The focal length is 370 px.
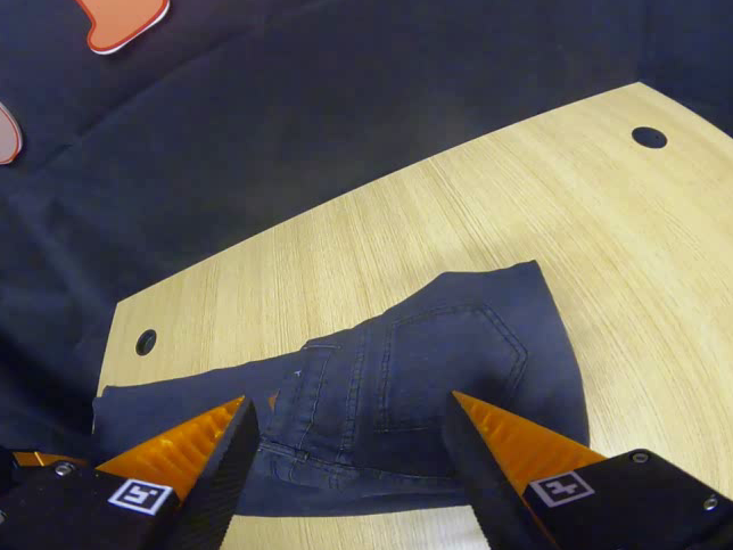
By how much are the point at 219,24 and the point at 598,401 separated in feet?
1.964

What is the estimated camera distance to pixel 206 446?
107mm

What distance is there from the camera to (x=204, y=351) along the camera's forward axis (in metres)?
0.512

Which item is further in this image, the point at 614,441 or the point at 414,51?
the point at 414,51

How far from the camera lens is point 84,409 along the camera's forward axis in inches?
23.27

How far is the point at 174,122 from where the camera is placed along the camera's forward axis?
393 millimetres

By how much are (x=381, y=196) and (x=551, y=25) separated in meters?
0.410

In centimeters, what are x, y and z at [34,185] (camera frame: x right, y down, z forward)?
(-56.1, -16.2, 40.7)

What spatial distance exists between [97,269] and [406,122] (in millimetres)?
692

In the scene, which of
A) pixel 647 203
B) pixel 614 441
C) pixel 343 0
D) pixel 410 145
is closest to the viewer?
pixel 614 441

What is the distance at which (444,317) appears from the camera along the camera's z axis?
1.194 feet

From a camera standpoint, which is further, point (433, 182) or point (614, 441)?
point (433, 182)

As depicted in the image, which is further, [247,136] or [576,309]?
[247,136]

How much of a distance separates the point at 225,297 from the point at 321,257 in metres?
0.182

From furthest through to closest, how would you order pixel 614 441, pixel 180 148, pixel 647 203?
pixel 180 148 → pixel 647 203 → pixel 614 441

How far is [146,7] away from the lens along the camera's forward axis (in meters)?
0.239

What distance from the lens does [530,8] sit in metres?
0.318

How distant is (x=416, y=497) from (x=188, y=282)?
1.898 ft

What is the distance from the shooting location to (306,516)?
0.287 metres

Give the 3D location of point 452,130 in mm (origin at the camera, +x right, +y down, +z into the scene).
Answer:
(133, -243, 498)

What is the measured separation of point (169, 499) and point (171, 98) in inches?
18.71

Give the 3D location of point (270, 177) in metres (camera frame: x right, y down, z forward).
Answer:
(-0.143, -0.166, 0.513)

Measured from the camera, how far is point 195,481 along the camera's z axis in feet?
0.279
